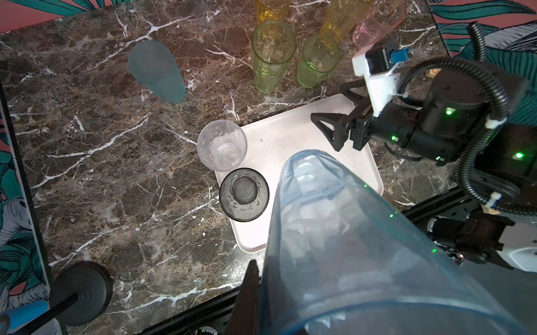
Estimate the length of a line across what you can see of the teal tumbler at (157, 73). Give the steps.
Actual size ≈ 7.4 cm
Edges: (146, 87), (172, 56)
Apparent size = sqrt((172 - 146)^2 + (87 - 56)^2) = 40 px
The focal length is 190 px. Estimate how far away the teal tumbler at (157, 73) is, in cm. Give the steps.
Distance from the camera = focal length * actual size / apparent size = 190 * 7.4 / 40 = 35.1 cm
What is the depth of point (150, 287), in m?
0.412
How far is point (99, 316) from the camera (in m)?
0.397
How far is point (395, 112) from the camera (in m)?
0.275
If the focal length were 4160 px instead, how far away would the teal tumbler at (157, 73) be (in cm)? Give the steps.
Distance from the camera = focal length * actual size / apparent size = 4160 * 7.4 / 40 = 769.6 cm
